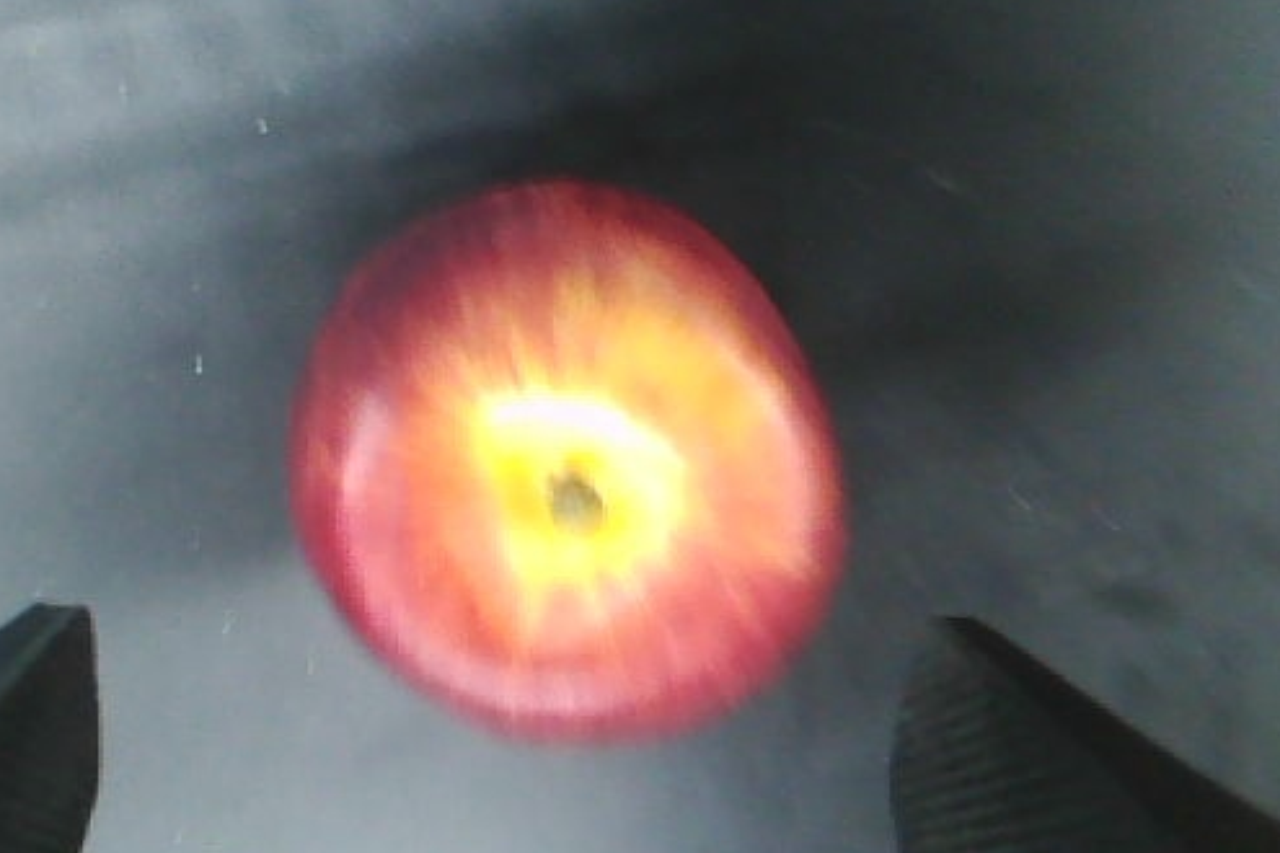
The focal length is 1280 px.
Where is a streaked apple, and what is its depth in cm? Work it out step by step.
Location: (567, 466)
Edges: (414, 226), (715, 715)
Span in the image = √((715 − 414)² + (715 − 226)²) = 574 px
Real span ≈ 7.9 cm
Depth = focal length × real span / span in the image = 1280 × 7.9 / 574 = 17.6 cm
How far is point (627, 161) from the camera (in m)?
0.223
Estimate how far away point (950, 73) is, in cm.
22.8
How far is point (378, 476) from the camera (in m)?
0.161
